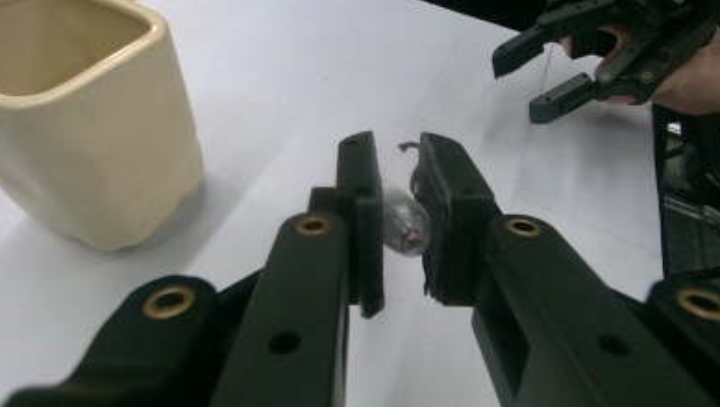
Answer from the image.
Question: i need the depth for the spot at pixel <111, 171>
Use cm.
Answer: Around 18.4 cm.

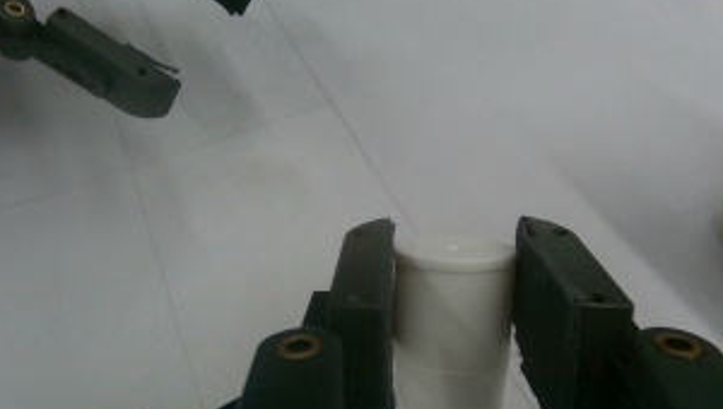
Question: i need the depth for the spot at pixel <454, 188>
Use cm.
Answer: Around 21.5 cm.

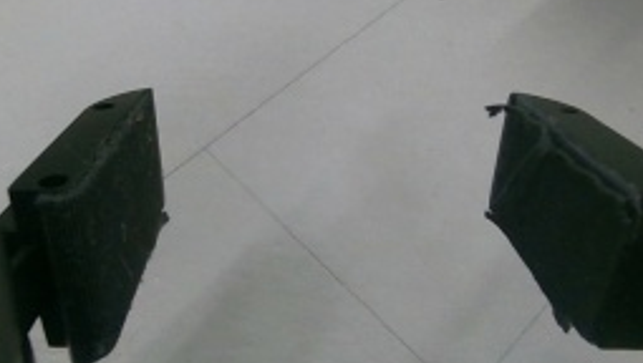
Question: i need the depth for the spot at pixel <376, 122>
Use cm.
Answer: Around 16.2 cm.

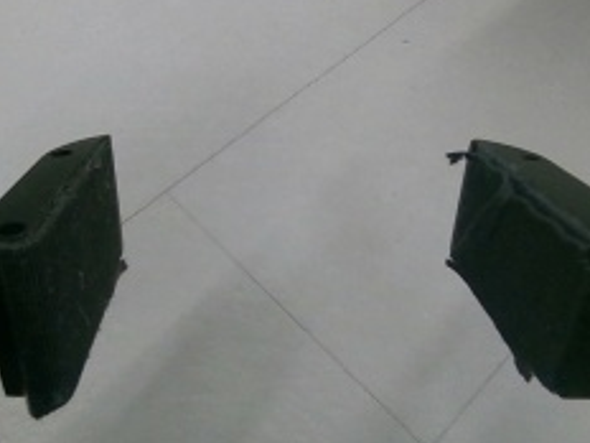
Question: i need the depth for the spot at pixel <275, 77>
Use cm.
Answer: Around 17.7 cm.

